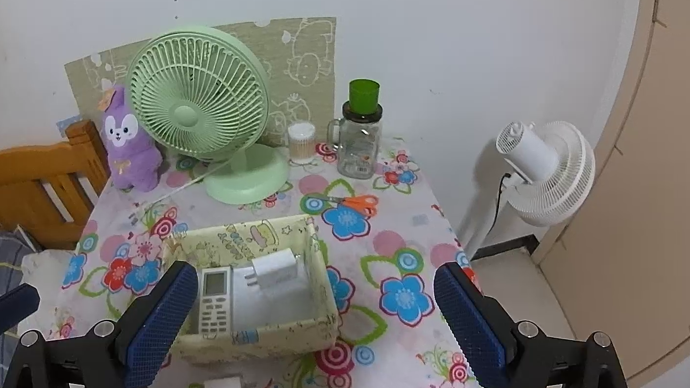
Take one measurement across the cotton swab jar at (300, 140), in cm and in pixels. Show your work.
True size ≈ 8.6 cm
Endpoints: (300, 121), (302, 163)
Size in pixels = √((302 - 300)² + (163 - 121)²) = 42 px
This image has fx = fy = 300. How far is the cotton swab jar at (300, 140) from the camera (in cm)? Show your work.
Distance from the camera = focal length × true size / size in pixels = 300 × 8.6 / 42 = 61.4 cm
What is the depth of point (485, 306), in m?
0.076
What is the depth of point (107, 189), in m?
0.578
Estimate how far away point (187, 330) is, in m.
0.329
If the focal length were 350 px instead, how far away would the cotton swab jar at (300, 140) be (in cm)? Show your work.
Distance from the camera = focal length × true size / size in pixels = 350 × 8.6 / 42 = 71.7 cm
